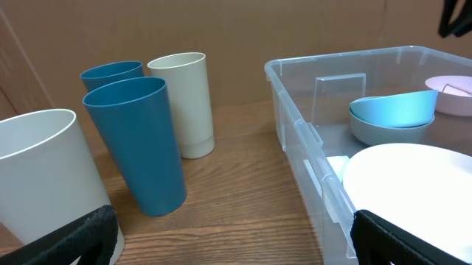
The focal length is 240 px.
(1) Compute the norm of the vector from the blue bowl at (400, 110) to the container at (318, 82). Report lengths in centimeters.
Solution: 14.1cm
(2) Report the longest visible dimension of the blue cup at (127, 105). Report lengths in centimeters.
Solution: 18.0cm
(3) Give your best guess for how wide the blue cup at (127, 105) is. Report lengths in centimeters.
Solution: 7.3cm
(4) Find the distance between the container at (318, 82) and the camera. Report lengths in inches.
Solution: 17.2in
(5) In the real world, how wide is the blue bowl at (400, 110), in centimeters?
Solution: 4.7cm
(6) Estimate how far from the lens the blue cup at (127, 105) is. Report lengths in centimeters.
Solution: 23.1cm
